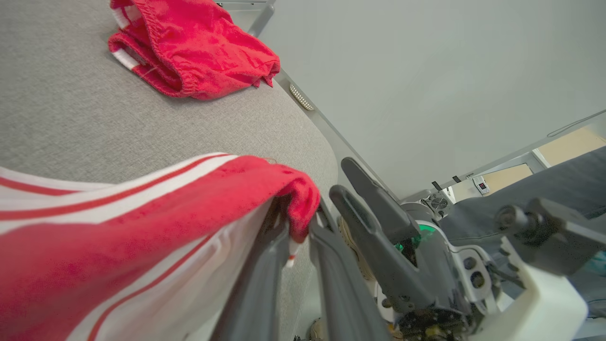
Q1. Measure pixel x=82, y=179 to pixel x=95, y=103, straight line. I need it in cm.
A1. about 7.9 centimeters

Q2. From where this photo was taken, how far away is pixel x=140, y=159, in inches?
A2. about 8.1 inches

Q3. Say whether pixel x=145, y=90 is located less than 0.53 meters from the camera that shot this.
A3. yes

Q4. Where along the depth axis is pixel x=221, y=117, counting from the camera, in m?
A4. about 0.323 meters

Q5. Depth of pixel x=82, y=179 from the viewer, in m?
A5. about 0.165 meters

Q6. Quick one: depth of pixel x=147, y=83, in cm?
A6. about 25.2 centimeters

